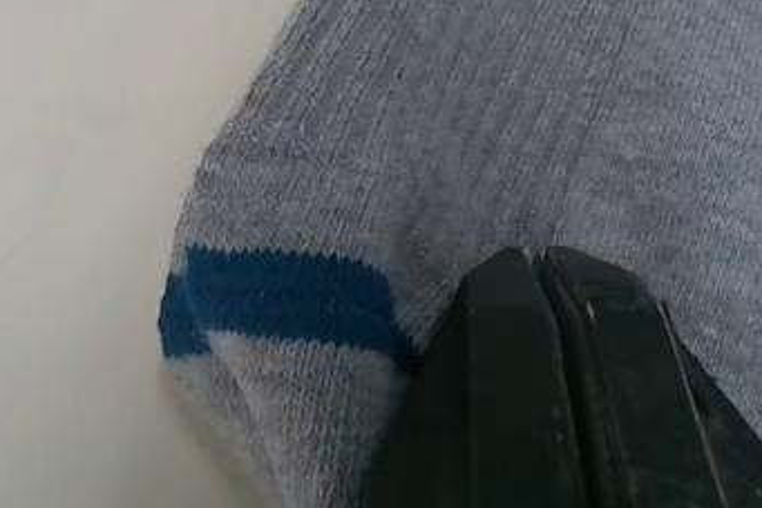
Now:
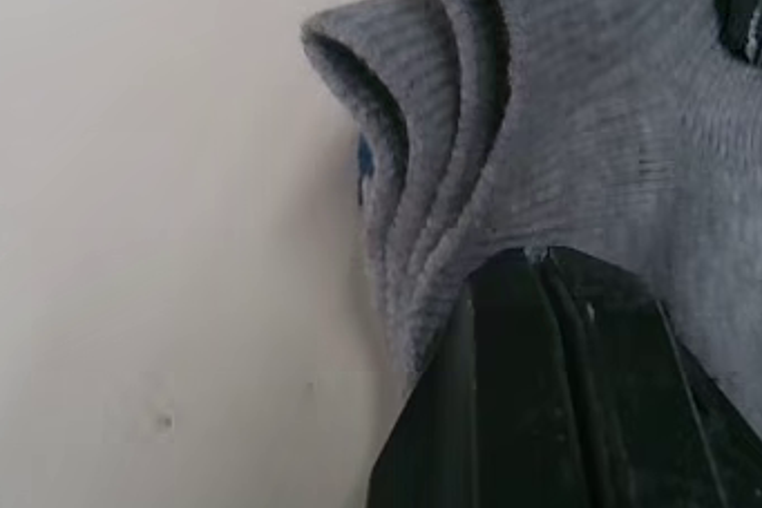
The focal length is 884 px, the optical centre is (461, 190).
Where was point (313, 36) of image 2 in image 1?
moved
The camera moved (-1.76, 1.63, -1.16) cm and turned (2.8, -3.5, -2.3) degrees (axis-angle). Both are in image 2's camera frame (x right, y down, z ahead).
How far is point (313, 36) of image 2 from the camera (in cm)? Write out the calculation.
In image 1: it moved, so can't triangulate
Depth ≈ 9.3 cm
